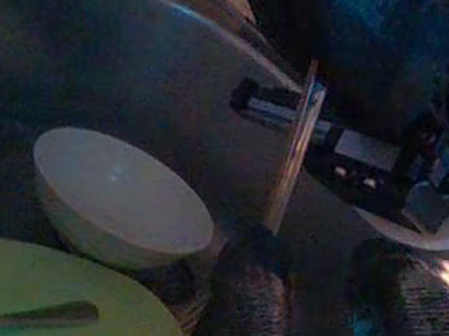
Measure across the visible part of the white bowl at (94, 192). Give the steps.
True span ~ 13.5 cm
Endpoints: (35, 163), (203, 246)
Span in pixels = sqrt((203 - 35)**2 + (246 - 163)**2) = 187 px
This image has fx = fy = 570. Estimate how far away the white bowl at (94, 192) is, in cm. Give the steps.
Depth = focal length * true span / span in pixels = 570 * 13.5 / 187 = 41.1 cm
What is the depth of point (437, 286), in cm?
8.0
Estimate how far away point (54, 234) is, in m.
0.414
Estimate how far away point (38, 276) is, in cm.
37.7
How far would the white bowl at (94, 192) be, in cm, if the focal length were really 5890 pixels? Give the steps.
Depth = focal length * true span / span in pixels = 5890 * 13.5 / 187 = 425.2 cm
